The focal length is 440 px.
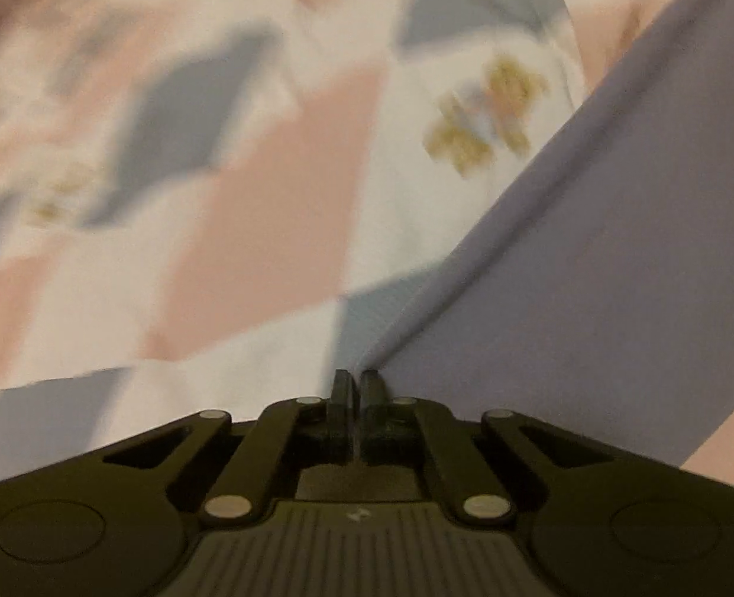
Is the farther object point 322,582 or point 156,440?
point 156,440

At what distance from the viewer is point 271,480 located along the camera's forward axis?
2.86 inches

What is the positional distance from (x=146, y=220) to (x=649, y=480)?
26.8 cm

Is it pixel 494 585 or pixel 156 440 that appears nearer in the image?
pixel 494 585

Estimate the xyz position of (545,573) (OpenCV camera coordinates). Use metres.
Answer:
(0.025, 0.038, 0.050)

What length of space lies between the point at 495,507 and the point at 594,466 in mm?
24

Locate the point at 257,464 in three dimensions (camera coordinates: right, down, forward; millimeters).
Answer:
(-20, 31, 78)

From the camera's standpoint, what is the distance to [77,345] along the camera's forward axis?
0.707 feet

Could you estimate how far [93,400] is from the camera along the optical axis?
20.1 cm

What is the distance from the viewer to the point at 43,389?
20.8 centimetres

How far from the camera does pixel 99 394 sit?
7.94 inches

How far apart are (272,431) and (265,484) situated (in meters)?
0.021

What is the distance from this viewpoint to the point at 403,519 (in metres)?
0.064

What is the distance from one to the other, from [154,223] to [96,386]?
0.100 meters

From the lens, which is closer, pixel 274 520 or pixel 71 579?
pixel 71 579

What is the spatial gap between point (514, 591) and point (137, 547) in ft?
0.175

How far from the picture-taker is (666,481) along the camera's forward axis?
0.063 m

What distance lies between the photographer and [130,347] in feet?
0.691

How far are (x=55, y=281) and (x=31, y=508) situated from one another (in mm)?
242

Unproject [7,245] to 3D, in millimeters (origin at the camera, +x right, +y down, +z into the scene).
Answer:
(-287, -40, 268)

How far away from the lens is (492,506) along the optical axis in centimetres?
6.4
